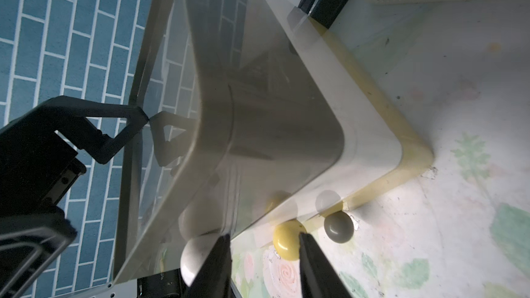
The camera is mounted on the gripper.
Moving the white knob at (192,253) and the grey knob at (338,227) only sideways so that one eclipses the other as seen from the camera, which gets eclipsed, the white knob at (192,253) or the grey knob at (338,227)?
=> the grey knob
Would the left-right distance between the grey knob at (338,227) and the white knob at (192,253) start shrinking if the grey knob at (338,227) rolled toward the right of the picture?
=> no
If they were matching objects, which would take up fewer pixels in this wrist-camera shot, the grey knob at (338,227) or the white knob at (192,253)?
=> the grey knob
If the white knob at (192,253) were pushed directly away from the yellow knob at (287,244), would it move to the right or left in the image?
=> left
